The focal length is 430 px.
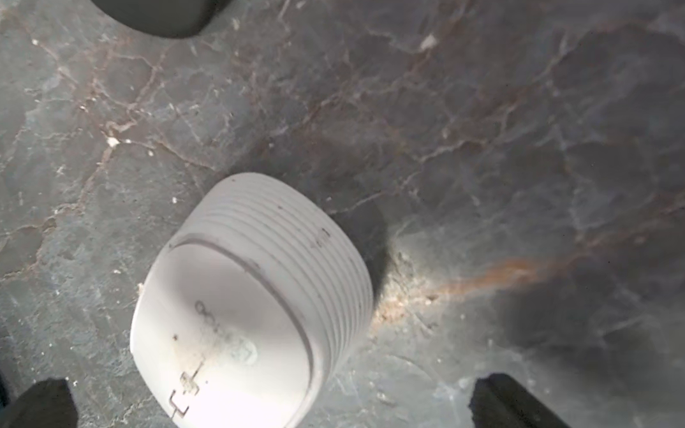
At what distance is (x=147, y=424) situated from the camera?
0.18 metres

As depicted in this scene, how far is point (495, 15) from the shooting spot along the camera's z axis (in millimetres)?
99

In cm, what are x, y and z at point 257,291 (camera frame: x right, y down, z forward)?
(-2.1, 1.7, 10.3)

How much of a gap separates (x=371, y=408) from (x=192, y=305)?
6.5 cm

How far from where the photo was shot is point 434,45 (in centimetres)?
10.4

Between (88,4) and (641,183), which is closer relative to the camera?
(641,183)

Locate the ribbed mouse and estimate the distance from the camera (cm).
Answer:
(250, 330), 10.6 cm

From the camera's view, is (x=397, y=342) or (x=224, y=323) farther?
(x=397, y=342)

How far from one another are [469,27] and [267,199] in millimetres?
61

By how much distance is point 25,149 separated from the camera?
15.8cm

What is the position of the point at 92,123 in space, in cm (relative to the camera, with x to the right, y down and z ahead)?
(-9.2, -3.1, 14.3)

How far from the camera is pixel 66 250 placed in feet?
0.55

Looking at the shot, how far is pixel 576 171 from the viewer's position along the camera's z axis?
105 millimetres

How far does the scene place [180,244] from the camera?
11.0 centimetres

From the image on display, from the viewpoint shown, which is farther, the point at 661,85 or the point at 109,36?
the point at 109,36

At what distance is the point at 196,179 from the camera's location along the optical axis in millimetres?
136

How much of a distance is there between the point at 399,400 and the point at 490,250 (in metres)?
0.05

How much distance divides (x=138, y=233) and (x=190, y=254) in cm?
5.6
